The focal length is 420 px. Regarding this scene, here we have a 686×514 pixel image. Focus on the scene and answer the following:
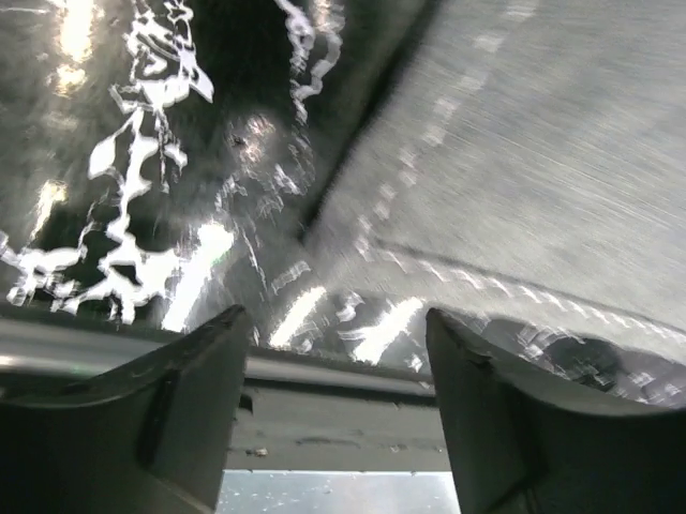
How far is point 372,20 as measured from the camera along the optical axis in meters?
0.120

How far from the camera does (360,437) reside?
338 millimetres

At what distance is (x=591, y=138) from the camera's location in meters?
0.165

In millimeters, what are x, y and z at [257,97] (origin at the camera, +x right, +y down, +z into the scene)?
(-27, -51, 130)

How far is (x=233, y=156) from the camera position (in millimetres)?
143

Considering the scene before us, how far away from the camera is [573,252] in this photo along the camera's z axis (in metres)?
0.216

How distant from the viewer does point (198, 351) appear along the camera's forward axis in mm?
97

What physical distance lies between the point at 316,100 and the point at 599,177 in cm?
13.0

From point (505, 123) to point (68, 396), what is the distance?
153 mm

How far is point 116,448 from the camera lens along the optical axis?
62 millimetres

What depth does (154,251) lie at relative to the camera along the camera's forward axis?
0.166 meters

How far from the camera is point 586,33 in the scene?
5.26 inches

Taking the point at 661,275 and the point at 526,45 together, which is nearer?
the point at 526,45

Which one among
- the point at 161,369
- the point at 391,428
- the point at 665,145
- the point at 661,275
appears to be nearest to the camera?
the point at 161,369

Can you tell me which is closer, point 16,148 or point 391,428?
point 16,148

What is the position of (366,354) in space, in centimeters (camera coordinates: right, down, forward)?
(1.3, 5.7, 25.2)

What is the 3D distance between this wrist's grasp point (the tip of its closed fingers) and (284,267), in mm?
47

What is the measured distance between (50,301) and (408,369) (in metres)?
0.202

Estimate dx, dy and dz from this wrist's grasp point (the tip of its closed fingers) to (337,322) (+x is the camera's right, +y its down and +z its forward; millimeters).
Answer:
(-2, 14, 74)

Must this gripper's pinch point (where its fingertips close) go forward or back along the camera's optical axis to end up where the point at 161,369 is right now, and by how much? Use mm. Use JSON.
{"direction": "back", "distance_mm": 65}

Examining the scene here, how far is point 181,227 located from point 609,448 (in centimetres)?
15.0

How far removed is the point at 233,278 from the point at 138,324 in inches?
2.11

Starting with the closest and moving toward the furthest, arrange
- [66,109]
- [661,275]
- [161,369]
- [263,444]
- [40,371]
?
[161,369] → [66,109] → [40,371] → [661,275] → [263,444]

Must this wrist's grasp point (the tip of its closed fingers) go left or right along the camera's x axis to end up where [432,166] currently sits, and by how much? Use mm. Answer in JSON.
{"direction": "right", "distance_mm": 36}

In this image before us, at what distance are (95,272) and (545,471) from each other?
171 millimetres

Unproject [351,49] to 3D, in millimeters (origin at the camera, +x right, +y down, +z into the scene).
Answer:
(2, -63, 124)

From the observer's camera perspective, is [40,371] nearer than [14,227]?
No
